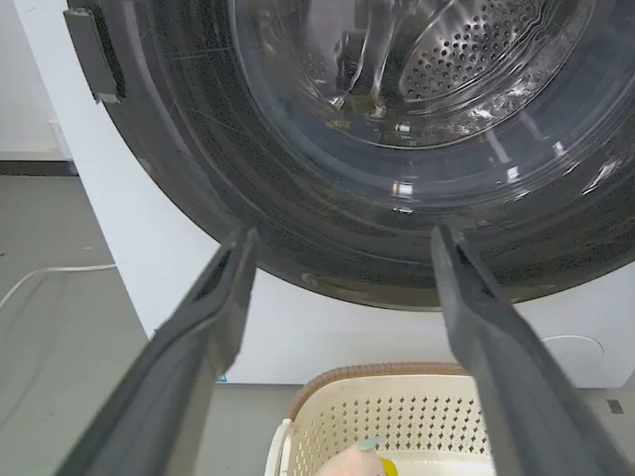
Estimate the real-world distance between the point at (286, 378) and the point at (604, 139). Measure in metres.
=> approximately 0.444 m
How far from the camera would you say the point at (245, 74) is? Measure in metres.
=> approximately 0.333 m
In terms of depth, which comes first from the camera: the point at (479, 87) or the point at (286, 378)?
=> the point at (479, 87)
